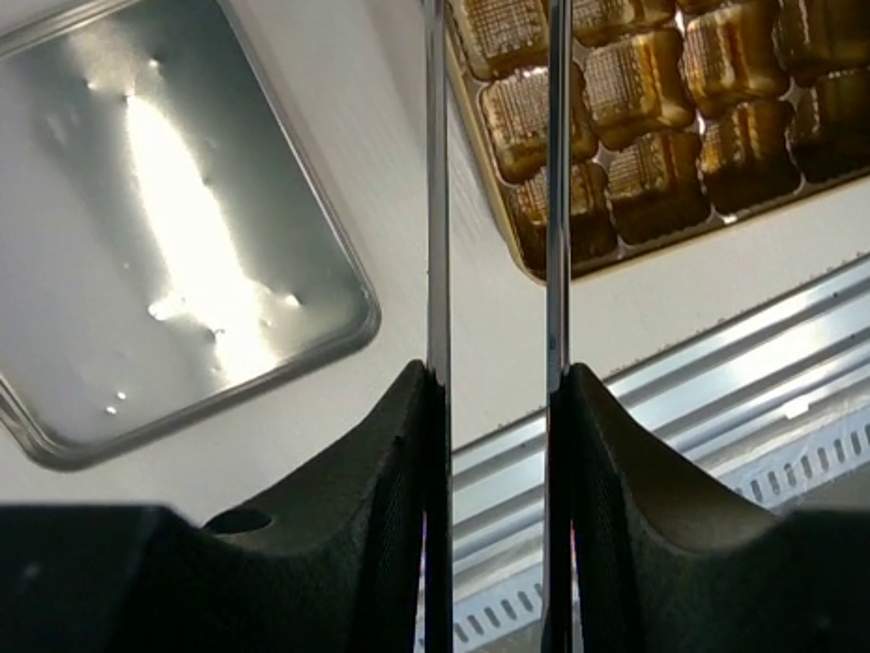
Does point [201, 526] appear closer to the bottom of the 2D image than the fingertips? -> Yes
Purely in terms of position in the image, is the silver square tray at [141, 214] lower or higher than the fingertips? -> Higher
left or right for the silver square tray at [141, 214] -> Left
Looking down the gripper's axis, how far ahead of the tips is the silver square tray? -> Approx. 6.3 inches
